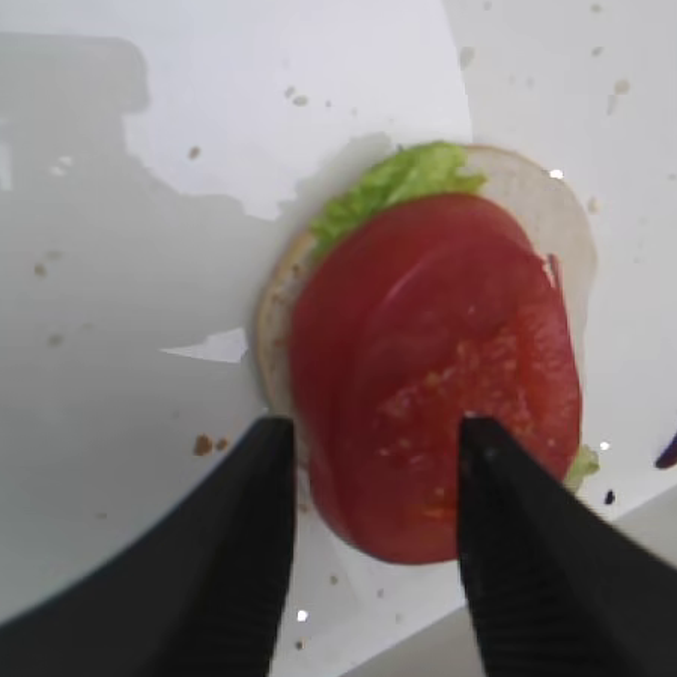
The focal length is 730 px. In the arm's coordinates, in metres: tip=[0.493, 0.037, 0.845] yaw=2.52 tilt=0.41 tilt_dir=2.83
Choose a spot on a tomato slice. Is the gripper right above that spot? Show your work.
Tomato slice: pixel (429, 321)
Going straight down, the gripper lands at: (320, 405)
Offset right in the image ≈ 0.023 m
Offset up in the image ≈ 0.016 m
Image right, in the arm's axes = (cos(yaw), sin(yaw)) = (cos(2.52), sin(2.52)) = (-0.813, 0.582)
Image up, in the arm's axes = (-sin(yaw), cos(yaw)) = (-0.582, -0.813)
Move = offset right × image right + offset up × image up = 0.023 × (-0.813, 0.582) + 0.016 × (-0.582, -0.813) = (-0.028, 0.000) m
Target = tip + move = (0.493, 0.037) + (-0.028, 0.000) = (0.465, 0.037) m
Length of the move = √((-0.028)² + 0.000²) = 0.028 m
Lined up (within 0.02 m)? 0.028 ≥ 0.02, so no
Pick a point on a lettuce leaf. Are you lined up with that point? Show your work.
Lettuce leaf: pixel (423, 170)
Going straight down, the gripper lands at: (320, 405)
Offset right in the image ≈ 0.027 m
Offset up in the image ≈ 0.045 m
Image right, in the arm's axes = (cos(yaw), sin(yaw)) = (cos(2.52), sin(2.52)) = (-0.813, 0.582)
Image up, in the arm's axes = (-sin(yaw), cos(yaw)) = (-0.582, -0.813)
Move = offset right × image right + offset up × image up = 0.027 × (-0.813, 0.582) + 0.045 × (-0.582, -0.813) = (-0.048, -0.021) m
Target = tip + move = (0.493, 0.037) + (-0.048, -0.021) = (0.445, 0.016) m
Length of the move = √((-0.048)² + (-0.021)²) = 0.052 m
Lined up (within 0.02 m)? 0.052 ≥ 0.02, so no
